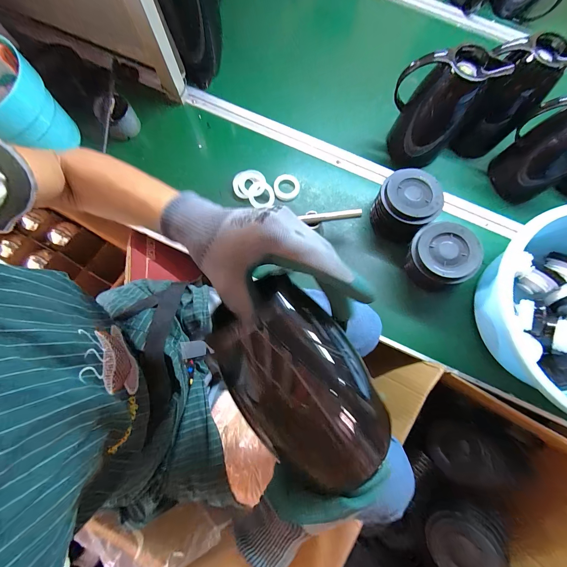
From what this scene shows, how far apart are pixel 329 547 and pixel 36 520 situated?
1.519ft

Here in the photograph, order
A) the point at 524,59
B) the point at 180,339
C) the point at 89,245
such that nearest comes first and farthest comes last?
the point at 180,339 → the point at 524,59 → the point at 89,245

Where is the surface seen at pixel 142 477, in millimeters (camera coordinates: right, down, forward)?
(-201, 276, 367)

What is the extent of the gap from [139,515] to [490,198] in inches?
38.23

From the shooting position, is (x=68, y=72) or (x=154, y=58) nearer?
(x=154, y=58)

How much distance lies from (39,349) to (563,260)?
2.723 ft

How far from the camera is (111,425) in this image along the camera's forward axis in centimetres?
25.9

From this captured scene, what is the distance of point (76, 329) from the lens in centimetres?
24.6

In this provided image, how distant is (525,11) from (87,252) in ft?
4.752

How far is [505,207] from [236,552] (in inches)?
32.51

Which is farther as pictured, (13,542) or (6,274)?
(6,274)

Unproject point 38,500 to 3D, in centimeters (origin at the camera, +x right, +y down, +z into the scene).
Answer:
(-16.9, 15.0, 17.8)

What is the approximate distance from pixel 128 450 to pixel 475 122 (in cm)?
85.4

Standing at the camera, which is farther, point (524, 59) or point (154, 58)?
point (154, 58)

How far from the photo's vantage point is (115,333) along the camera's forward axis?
12.18 inches

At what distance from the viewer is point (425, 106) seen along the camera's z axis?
0.516 meters

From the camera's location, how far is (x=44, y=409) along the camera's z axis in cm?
18.6

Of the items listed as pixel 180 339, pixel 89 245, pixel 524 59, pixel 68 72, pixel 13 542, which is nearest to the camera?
pixel 13 542

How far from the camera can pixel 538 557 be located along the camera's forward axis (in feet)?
1.744

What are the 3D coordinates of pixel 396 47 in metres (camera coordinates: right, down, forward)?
(0.458, -0.956, 1.047)

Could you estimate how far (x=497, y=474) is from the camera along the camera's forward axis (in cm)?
51.6

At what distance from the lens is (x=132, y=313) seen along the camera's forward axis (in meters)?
0.409

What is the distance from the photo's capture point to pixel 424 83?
19.35 inches
